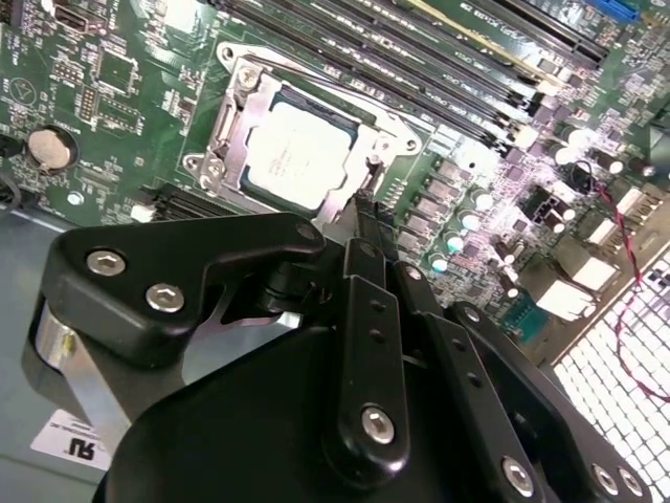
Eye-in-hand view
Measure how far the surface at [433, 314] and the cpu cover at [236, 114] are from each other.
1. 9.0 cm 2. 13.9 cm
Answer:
2. 13.9 cm
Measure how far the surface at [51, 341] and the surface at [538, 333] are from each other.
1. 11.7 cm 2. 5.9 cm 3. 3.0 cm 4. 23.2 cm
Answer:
4. 23.2 cm
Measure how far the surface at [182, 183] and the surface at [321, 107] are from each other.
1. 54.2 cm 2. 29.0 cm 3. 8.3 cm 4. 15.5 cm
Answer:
3. 8.3 cm
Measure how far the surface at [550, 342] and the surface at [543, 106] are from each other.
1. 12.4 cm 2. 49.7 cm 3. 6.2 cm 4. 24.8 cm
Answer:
1. 12.4 cm
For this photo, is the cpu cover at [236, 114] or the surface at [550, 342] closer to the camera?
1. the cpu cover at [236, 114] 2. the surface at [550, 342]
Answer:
1. the cpu cover at [236, 114]
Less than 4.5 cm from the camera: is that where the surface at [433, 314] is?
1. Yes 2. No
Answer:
2. No
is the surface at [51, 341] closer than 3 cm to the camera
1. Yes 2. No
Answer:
2. No
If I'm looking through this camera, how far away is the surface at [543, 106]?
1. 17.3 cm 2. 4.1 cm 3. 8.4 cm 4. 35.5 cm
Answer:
1. 17.3 cm
